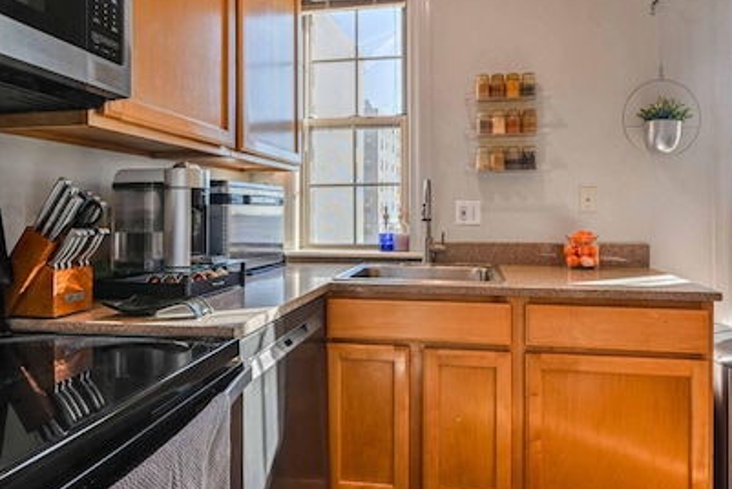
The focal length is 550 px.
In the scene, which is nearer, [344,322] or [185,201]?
[185,201]

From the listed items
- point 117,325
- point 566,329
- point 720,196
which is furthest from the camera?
point 720,196

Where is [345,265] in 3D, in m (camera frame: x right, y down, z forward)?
(-0.08, 0.09, 2.47)

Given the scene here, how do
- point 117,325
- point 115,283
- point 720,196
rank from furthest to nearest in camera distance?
1. point 720,196
2. point 115,283
3. point 117,325

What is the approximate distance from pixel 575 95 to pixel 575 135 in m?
0.18

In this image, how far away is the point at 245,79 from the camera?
186 cm

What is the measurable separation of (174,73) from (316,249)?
1.37 metres

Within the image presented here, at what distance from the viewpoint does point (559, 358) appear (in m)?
1.75

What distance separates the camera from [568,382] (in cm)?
175

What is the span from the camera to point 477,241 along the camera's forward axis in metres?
2.49

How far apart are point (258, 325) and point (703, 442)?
4.61ft

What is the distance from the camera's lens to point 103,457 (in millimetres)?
748

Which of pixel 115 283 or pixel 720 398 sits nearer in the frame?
pixel 115 283

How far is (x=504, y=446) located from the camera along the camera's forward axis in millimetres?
1808

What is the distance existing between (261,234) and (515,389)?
112 centimetres

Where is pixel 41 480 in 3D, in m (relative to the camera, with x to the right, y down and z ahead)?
(-0.36, 0.26, 0.64)

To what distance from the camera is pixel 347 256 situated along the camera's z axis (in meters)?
2.55

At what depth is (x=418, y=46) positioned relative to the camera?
2482 millimetres

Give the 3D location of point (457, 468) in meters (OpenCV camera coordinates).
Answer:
(0.31, 0.73, 1.85)

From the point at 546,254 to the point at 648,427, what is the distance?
88 centimetres

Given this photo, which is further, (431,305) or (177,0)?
(431,305)

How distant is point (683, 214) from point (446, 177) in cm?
104

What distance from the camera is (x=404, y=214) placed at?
8.48 feet
